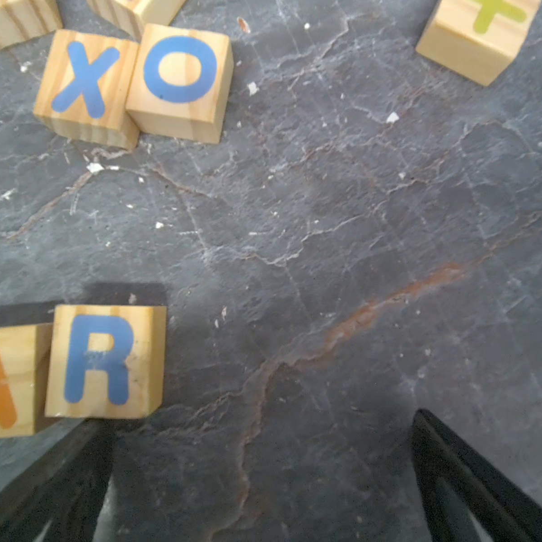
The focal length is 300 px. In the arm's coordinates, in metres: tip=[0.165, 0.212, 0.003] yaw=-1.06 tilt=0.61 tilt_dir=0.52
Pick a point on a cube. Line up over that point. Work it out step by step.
Cube: pixel (90, 63)
Where the gripper would land: (264, 433)
Error right in the image ≈ -0.057 m
Error up in the image ≈ 0.111 m
Image right, in the arm's axes = (cos(yaw), sin(yaw)) = (cos(-1.06), sin(-1.06)) = (0.489, -0.872)
Image up, in the arm's axes = (-sin(yaw), cos(yaw)) = (0.872, 0.489)
Move = error right × image right + error up × image up = -0.057 × (0.489, -0.872) + 0.111 × (0.872, 0.489) = (0.069, 0.104) m
Target = tip + move = (0.165, 0.212) + (0.069, 0.104) = (0.234, 0.316) m
Distance to move = √(0.069² + 0.104²) = 0.125 m
Lined up before moving (within 0.02 m)? 0.125 ≥ 0.02, so no
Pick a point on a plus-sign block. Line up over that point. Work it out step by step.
Plus-sign block: pixel (475, 32)
Where the gripper would land: (264, 433)
Error right in the image ≈ 0.071 m
Error up in the image ≈ 0.122 m
Image right, in the arm's axes = (cos(yaw), sin(yaw)) = (cos(-1.06), sin(-1.06)) = (0.489, -0.872)
Image up, in the arm's axes = (-sin(yaw), cos(yaw)) = (0.872, 0.489)
Move = error right × image right + error up × image up = 0.071 × (0.489, -0.872) + 0.122 × (0.872, 0.489) = (0.141, -0.002) m
Target = tip + move = (0.165, 0.212) + (0.141, -0.002) = (0.306, 0.210) m
Distance to move = √(0.141² + (-0.002)²) = 0.141 m
Lined up before moving (within 0.02 m)? 0.141 ≥ 0.02, so no
